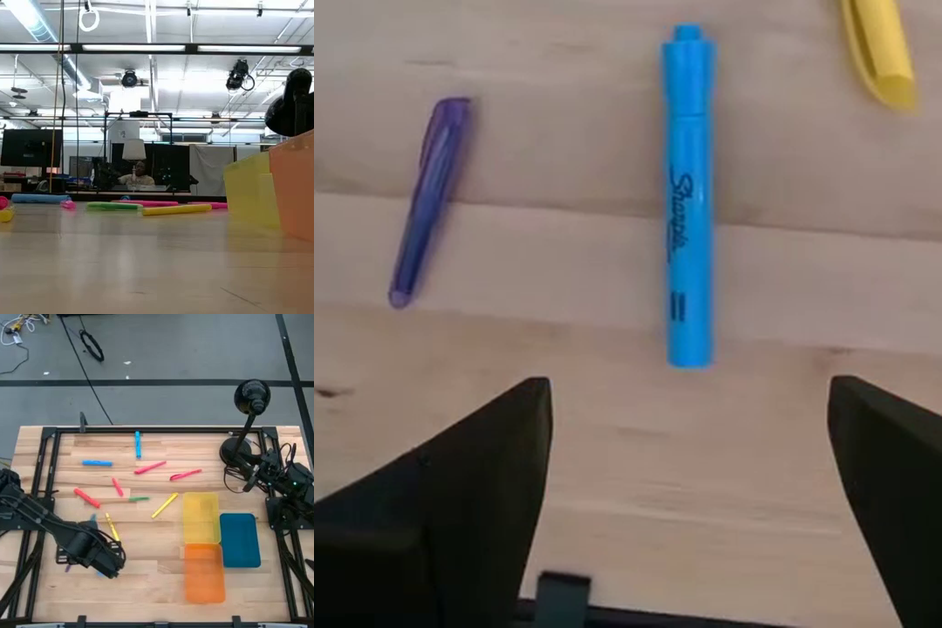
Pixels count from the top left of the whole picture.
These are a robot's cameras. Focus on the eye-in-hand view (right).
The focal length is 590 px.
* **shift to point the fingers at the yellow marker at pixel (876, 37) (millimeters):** 67 right and 72 up
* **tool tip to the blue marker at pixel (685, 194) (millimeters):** 114
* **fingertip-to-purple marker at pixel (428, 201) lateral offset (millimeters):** 92 left
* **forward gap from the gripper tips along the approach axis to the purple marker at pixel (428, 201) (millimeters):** 127
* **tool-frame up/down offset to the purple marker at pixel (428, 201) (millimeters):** 16 up
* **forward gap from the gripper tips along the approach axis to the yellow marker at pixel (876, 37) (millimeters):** 115
